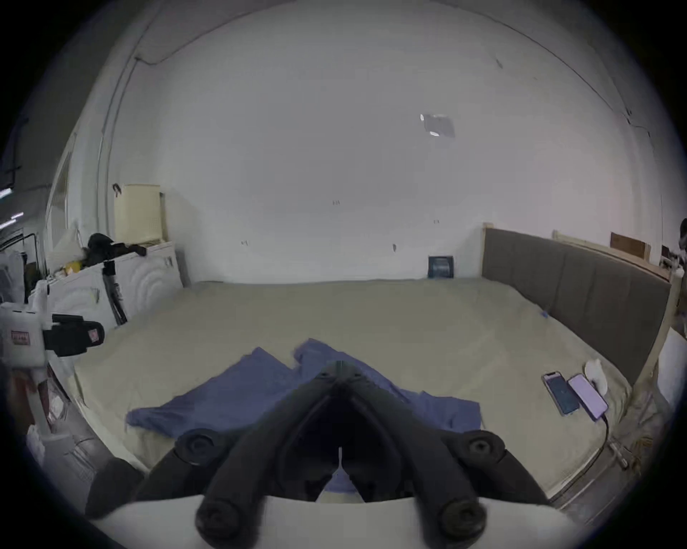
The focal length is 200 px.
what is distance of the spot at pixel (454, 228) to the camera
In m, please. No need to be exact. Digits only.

1.14

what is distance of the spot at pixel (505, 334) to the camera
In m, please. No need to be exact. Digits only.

0.50

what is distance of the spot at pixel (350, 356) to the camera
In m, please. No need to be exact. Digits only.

0.52

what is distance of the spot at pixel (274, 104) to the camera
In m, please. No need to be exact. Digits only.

0.99

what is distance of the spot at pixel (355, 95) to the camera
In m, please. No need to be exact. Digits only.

0.95

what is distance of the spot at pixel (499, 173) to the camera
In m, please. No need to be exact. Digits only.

1.00

